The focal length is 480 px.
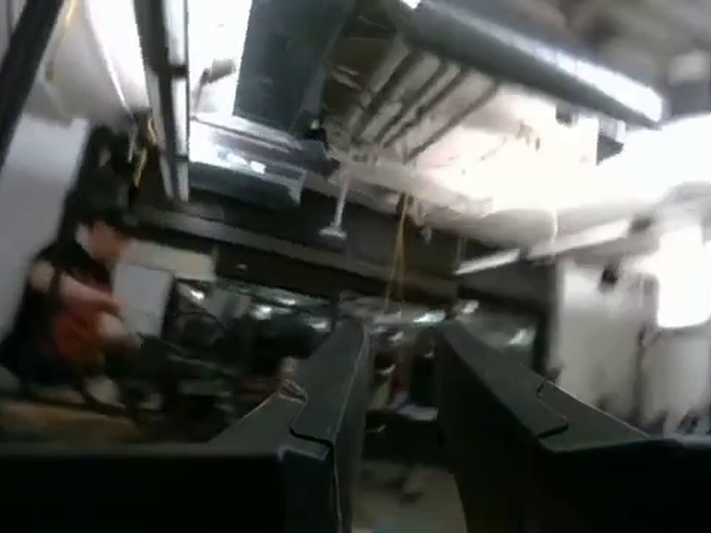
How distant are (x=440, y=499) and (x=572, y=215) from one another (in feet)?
8.81

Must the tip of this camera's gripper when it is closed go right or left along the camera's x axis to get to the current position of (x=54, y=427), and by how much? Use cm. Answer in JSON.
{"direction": "left", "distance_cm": 97.5}

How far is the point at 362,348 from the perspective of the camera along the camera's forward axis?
3.53 inches

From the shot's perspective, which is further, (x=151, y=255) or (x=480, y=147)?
(x=151, y=255)

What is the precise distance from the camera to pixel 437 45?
1.68 m

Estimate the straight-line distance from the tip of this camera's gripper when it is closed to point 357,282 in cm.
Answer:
459.3

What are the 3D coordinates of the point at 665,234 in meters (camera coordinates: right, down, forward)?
(2.441, -0.251, 3.733)

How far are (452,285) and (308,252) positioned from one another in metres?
1.54

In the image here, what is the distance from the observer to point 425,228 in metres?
5.05

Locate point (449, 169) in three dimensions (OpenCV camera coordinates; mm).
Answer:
(677, -700, 3466)

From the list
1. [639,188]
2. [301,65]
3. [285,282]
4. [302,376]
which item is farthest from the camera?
[285,282]

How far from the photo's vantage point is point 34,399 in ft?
5.45

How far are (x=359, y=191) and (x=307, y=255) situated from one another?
79.1 centimetres

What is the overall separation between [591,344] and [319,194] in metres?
2.92

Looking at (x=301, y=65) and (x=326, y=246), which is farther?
(x=326, y=246)

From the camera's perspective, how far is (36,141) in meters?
2.82

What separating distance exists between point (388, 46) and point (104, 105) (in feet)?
5.94

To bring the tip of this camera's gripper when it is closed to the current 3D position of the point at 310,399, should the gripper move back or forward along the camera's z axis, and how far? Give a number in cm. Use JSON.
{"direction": "back", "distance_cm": 4.0}

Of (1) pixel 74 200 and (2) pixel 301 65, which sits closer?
(2) pixel 301 65

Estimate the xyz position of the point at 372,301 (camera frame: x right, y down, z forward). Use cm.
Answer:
(16.5, 33.6, 471.1)

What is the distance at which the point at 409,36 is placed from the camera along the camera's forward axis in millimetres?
1659

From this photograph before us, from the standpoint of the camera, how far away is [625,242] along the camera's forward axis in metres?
4.08

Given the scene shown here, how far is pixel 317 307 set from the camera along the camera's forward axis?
14.846ft

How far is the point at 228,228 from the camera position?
4.39 meters

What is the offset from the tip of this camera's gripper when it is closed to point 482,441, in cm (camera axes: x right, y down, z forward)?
(0.8, 1.1, -3.1)

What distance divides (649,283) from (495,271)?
140.3 centimetres

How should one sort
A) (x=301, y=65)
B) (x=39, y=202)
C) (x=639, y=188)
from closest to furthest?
1. (x=301, y=65)
2. (x=39, y=202)
3. (x=639, y=188)
